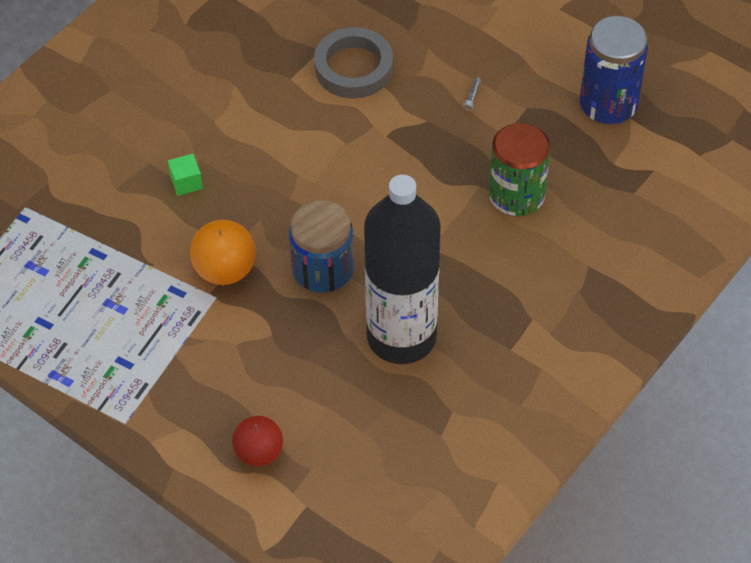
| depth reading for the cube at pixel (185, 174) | 2.40 m |
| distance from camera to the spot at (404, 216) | 2.06 m |
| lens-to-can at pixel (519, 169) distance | 2.31 m |
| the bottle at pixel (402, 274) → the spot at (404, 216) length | 0.08 m |
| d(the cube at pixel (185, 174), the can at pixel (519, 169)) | 0.44 m |
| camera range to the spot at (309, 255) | 2.27 m |
